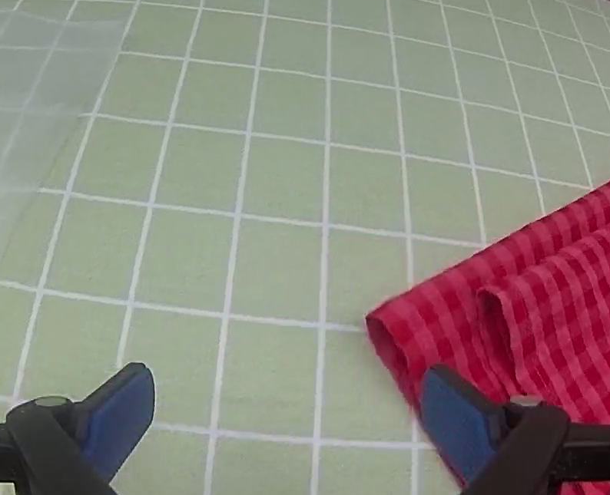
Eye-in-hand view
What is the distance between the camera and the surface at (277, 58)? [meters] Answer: around 0.297 m
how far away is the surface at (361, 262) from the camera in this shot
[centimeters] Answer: around 24.3 cm
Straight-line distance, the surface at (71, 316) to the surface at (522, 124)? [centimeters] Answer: around 25.5 cm
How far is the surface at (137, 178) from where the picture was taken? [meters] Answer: around 0.245 m
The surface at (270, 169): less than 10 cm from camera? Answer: no
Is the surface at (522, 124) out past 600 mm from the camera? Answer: no
